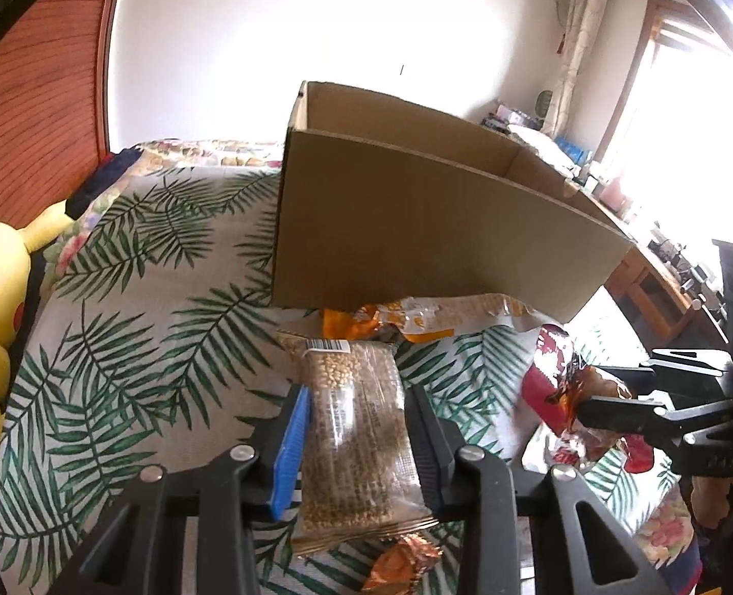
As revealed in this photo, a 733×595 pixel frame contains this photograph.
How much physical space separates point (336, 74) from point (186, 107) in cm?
94.4

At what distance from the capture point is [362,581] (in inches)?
4.03

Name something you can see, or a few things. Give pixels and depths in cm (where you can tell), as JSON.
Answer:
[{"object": "clear grain bar packet", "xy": [358, 433]}, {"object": "leaf-print cloth", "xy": [133, 305], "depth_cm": 17.5}]

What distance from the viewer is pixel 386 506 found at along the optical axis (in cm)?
9.1

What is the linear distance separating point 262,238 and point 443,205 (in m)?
0.17

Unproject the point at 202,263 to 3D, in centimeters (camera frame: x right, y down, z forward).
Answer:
(-12.8, -2.8, 22.0)

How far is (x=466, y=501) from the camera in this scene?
0.06 metres

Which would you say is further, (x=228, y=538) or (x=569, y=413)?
(x=569, y=413)

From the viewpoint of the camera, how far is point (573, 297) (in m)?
0.26

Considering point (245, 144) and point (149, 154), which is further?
point (245, 144)

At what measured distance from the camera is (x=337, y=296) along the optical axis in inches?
8.25

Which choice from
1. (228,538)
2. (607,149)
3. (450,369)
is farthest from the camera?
(607,149)

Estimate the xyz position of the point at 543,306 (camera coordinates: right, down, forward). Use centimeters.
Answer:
(16.4, 0.7, 25.9)

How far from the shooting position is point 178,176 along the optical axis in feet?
1.01

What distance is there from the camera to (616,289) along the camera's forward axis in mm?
1046

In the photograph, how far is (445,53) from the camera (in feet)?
4.99

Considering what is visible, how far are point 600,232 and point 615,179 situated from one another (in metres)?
1.63

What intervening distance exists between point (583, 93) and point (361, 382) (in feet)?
7.67
